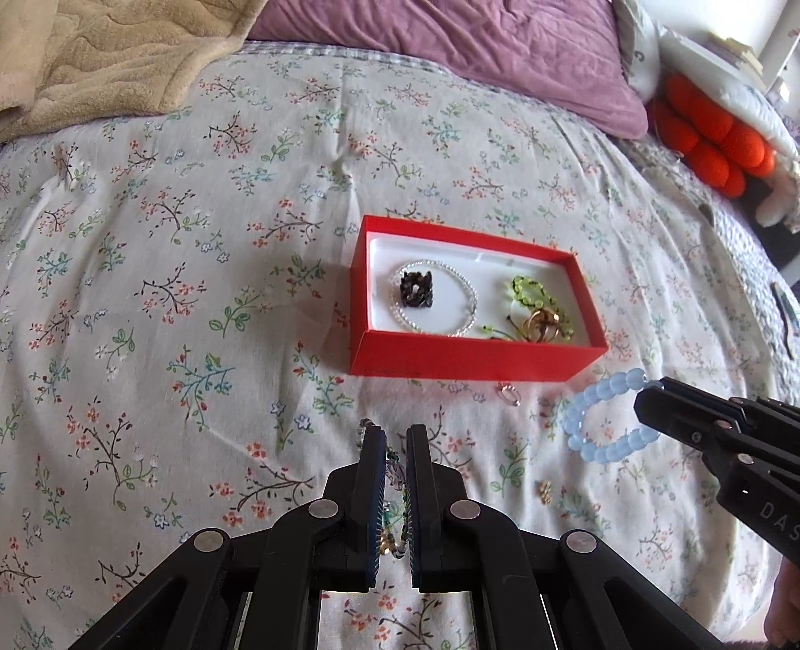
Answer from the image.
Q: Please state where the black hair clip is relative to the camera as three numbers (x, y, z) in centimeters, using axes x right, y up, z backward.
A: (0.9, 3.3, -23.7)
